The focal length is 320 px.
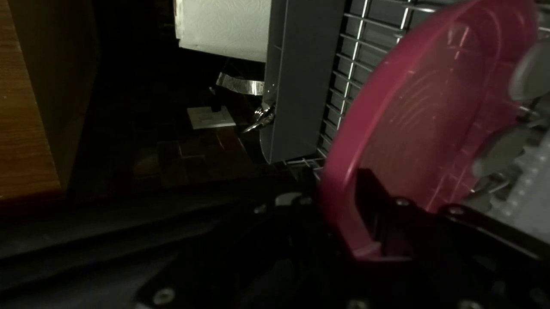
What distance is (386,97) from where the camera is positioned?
131 mm

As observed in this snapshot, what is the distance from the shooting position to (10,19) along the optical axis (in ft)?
1.33

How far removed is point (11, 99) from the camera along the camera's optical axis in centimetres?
45.4

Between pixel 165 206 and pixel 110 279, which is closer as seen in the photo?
pixel 110 279

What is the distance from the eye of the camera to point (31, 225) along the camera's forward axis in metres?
0.42

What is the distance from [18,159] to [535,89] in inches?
25.54

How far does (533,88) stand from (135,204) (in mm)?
474

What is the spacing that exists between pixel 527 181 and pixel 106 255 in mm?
473

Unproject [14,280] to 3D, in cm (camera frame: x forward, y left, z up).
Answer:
(36.4, 30.3, -14.5)

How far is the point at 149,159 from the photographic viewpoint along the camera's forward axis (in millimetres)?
702

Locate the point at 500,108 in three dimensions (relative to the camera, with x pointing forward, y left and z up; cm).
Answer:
(22.4, -15.9, 3.3)

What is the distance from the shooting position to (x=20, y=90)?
1.481ft

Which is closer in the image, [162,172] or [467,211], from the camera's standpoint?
[467,211]

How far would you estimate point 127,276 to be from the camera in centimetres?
37.6

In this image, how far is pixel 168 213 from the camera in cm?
46.5

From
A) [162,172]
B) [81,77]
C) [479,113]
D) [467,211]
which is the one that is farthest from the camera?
[81,77]

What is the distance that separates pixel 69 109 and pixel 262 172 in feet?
1.41

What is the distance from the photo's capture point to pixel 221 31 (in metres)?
0.56

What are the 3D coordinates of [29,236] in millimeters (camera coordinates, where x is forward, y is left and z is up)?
(411, 323, -106)

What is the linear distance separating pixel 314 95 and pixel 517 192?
329 mm

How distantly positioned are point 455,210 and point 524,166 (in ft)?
0.79

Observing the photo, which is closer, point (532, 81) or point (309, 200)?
point (309, 200)

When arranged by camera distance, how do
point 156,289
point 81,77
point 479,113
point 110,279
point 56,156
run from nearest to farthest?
1. point 156,289
2. point 479,113
3. point 110,279
4. point 56,156
5. point 81,77
